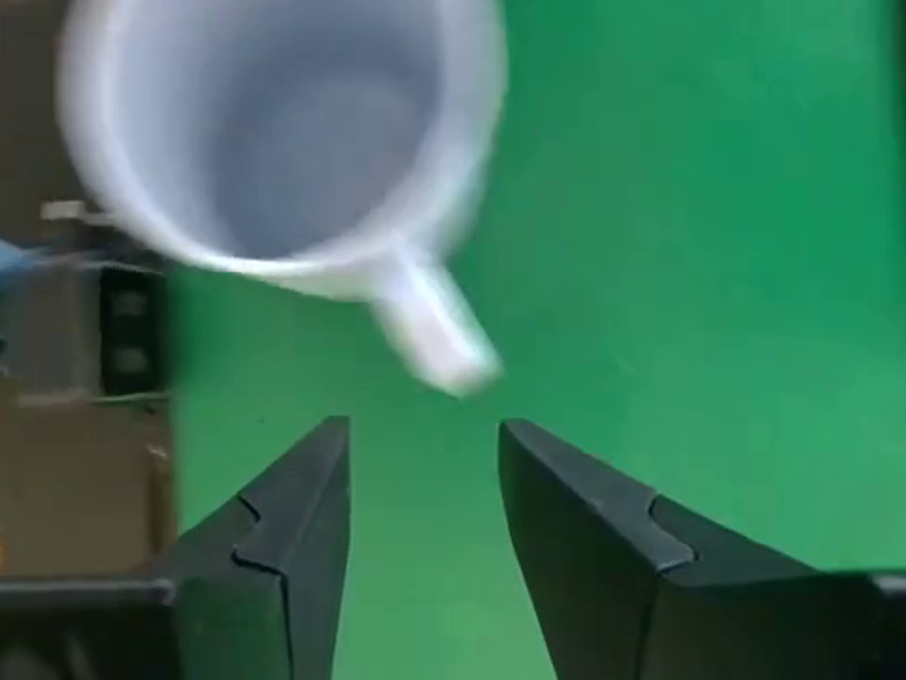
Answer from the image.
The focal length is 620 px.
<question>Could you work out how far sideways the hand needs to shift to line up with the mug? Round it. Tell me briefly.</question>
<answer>0.06 meters to the left.</answer>
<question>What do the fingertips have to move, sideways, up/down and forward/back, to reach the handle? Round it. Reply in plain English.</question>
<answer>0.00 meters to the left, 0.01 meters up and 0.03 meters forward to reach the handle.</answer>
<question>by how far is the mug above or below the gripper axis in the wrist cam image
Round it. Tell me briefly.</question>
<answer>Estimate: 0.06 meters up.</answer>
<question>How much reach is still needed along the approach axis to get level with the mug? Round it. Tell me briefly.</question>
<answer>0.08 meters or so.</answer>
